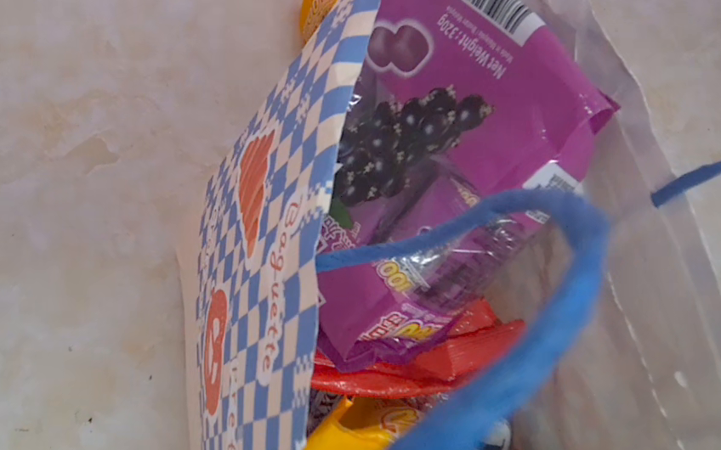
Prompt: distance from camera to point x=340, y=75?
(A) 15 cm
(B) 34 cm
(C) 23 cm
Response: A

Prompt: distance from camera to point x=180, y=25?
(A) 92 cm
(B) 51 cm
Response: B

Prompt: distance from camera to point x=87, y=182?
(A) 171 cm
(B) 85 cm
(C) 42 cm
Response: C

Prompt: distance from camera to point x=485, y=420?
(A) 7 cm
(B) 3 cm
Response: A

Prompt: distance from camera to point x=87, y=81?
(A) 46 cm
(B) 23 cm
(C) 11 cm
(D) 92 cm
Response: A

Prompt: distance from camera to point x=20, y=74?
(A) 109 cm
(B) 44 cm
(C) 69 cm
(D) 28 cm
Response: B

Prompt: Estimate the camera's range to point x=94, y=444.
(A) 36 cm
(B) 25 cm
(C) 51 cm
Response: A

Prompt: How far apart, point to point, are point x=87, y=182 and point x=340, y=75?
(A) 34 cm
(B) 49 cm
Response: A

